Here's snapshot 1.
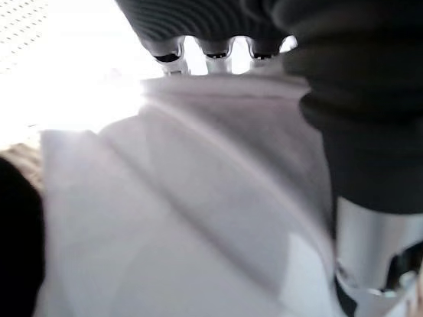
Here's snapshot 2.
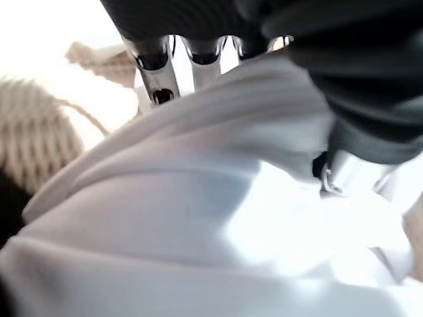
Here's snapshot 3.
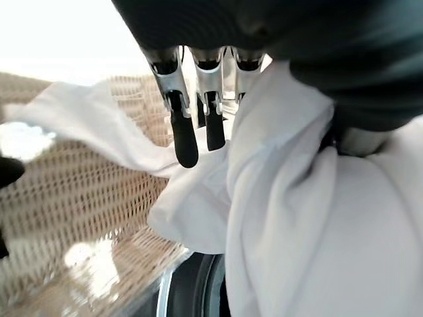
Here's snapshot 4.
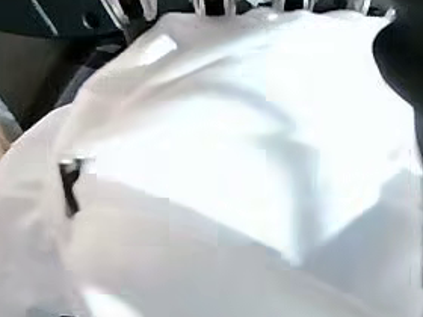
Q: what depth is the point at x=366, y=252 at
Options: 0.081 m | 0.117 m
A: 0.117 m
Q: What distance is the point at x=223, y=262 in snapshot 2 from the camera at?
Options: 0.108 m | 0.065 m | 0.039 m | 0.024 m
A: 0.065 m
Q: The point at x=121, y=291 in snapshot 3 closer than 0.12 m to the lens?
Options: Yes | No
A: No
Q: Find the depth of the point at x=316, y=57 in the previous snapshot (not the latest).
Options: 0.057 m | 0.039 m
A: 0.057 m
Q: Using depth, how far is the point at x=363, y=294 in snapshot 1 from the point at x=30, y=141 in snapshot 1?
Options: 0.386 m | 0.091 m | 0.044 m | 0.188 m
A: 0.188 m
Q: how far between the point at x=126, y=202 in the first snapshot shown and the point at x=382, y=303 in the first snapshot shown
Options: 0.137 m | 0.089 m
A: 0.089 m
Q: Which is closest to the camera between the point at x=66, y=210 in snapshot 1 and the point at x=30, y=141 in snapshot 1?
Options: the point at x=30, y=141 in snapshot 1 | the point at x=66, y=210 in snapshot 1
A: the point at x=66, y=210 in snapshot 1
